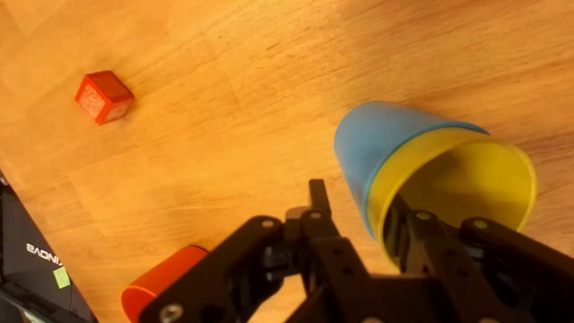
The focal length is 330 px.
Which one is farther, camera-wise: the blue cup at pixel x=372, y=139 or the table at pixel x=223, y=134?
[A] the table
[B] the blue cup
Answer:
A
Please report the distance between the lens and the orange cup at pixel x=163, y=278.
[A] 16.5 cm
[B] 32.8 cm
Answer:
B
Based on this photo, what's the distance between the point at x=6, y=72 and the blue cup at pixel x=372, y=139?
[A] 45.3 cm
[B] 68.6 cm
Answer:
A
between the point at x=6, y=72 and the point at x=275, y=182 which is further from camera
[A] the point at x=6, y=72
[B] the point at x=275, y=182
Answer:
A
